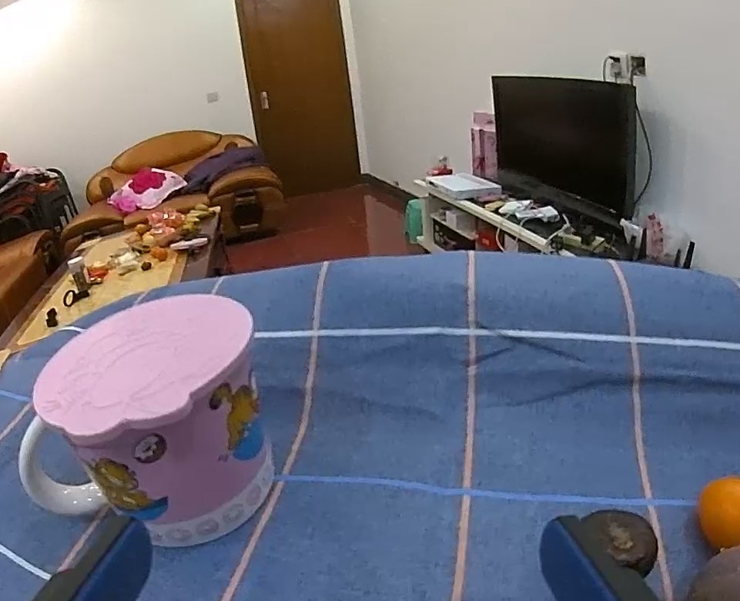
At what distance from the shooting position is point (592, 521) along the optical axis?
15.1 centimetres

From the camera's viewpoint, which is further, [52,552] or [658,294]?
[658,294]

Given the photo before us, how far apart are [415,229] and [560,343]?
7.843ft

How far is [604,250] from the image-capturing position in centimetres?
128.4

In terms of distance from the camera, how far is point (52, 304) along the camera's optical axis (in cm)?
141.2

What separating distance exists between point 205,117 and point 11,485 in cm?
401.8

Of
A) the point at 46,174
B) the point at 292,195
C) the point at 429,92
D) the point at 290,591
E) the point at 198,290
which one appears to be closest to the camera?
the point at 290,591

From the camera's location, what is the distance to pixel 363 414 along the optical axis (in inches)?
9.55

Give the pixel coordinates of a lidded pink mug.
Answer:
[158, 422]

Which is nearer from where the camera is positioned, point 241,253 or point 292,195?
point 241,253

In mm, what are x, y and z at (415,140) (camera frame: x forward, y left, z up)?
(3172, -322, 1128)

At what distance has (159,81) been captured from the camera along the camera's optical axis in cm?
339.4

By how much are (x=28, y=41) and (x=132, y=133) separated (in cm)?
143.1

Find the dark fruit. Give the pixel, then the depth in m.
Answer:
(620,542), 0.139 m

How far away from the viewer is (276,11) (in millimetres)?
3506

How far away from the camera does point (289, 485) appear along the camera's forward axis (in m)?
0.209

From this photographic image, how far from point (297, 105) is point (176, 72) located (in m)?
1.092

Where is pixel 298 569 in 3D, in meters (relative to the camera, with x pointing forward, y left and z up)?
(0.164, 0.028, -0.106)

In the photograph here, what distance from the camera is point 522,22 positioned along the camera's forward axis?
5.761 ft
